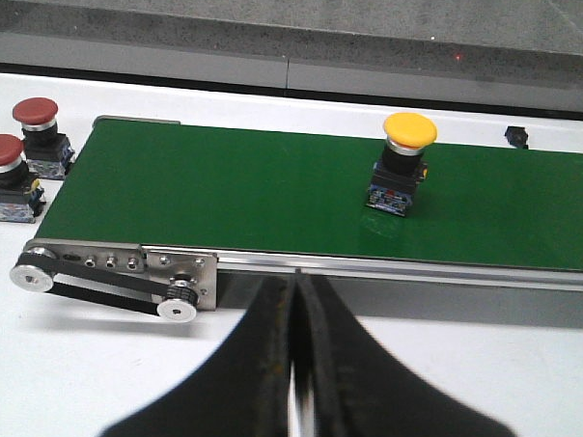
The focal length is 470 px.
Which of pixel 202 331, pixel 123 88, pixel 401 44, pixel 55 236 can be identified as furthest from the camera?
pixel 123 88

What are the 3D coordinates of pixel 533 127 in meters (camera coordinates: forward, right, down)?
(0.616, 0.315, -0.118)

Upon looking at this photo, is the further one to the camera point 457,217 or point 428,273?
point 457,217

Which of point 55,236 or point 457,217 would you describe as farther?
point 457,217

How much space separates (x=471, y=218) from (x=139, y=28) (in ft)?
1.42

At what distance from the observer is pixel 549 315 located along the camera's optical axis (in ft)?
1.34

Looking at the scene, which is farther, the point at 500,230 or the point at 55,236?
the point at 500,230

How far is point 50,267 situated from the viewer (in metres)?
0.32

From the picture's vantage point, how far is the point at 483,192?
0.41 metres

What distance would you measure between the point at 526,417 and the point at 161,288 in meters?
0.27

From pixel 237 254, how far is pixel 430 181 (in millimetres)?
185

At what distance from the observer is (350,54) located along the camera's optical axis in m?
0.57

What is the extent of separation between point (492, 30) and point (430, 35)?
9.2 cm

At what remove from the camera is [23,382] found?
1.086 feet

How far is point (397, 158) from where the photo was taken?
1.120ft

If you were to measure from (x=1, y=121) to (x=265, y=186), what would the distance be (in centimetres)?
34.5

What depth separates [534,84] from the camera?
601 mm

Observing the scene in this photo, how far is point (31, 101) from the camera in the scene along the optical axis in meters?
0.43

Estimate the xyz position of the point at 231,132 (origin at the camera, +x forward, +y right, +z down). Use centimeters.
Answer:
(43.9, -5.6, -8.0)

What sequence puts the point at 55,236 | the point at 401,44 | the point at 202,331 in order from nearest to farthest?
the point at 55,236 < the point at 202,331 < the point at 401,44

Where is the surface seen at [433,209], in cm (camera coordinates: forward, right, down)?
(38.7, 11.6, -0.7)

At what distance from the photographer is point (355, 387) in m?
0.07

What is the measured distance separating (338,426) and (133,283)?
0.948ft
